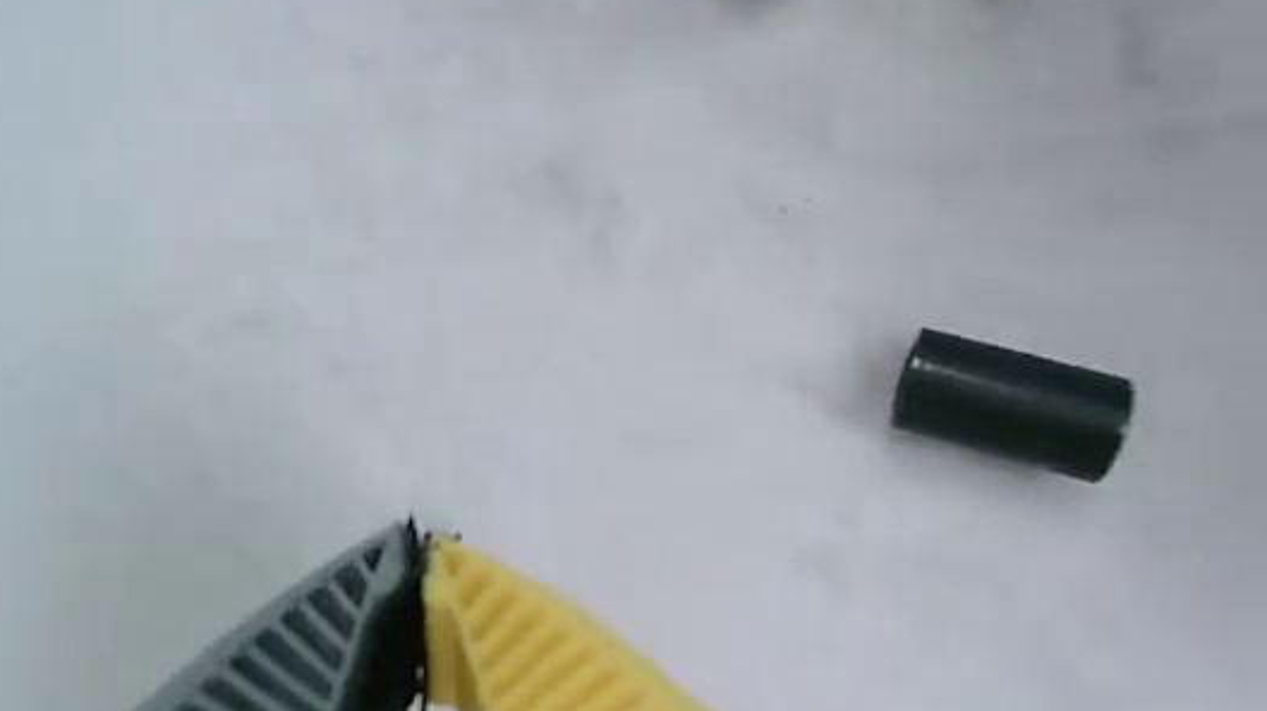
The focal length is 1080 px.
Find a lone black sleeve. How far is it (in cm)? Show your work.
Position in the image: (1011, 403)
Edges: (999, 455), (1027, 353)
Size in pixels = √((1027 - 999)² + (455 - 353)²) = 106 px
Physical size ≈ 1.7 cm
Distance = focal length · physical size / size in pixels = 1080 · 1.7 / 106 = 17.3 cm
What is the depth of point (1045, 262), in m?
0.183
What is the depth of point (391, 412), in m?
0.227
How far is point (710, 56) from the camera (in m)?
0.198
